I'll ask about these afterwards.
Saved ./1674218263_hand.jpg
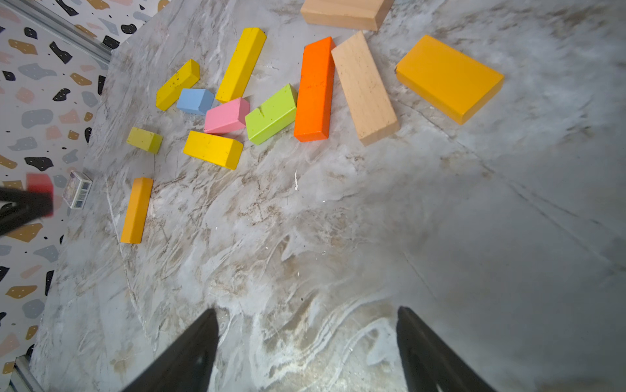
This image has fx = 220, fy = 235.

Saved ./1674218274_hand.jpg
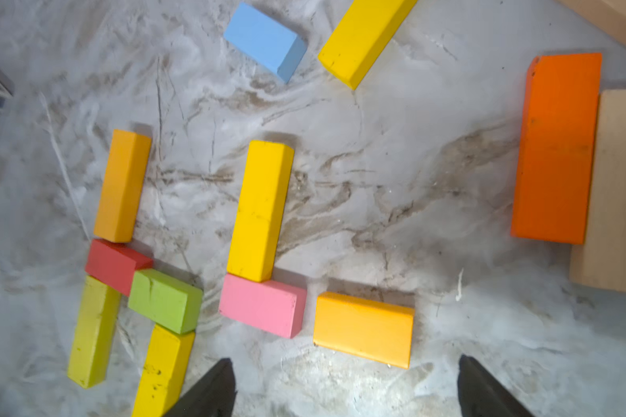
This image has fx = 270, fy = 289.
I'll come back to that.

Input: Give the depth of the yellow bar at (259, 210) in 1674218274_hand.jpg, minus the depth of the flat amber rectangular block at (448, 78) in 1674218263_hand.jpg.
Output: 0.04 m
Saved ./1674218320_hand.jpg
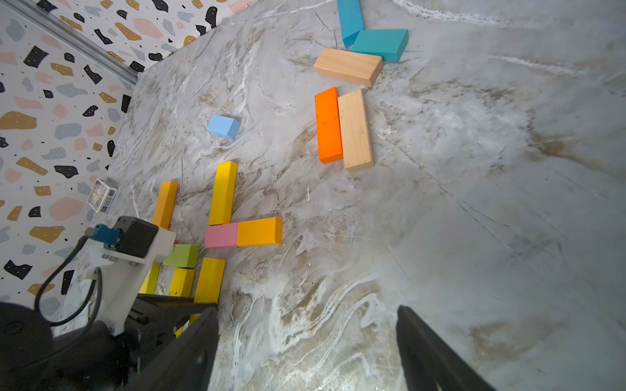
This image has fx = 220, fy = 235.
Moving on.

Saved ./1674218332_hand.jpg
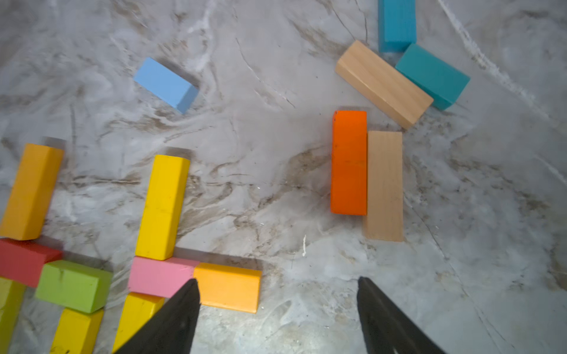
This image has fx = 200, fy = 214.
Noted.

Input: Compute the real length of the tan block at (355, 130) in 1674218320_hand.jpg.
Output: ~0.09 m
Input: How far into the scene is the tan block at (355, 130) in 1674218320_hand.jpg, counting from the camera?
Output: ~0.24 m
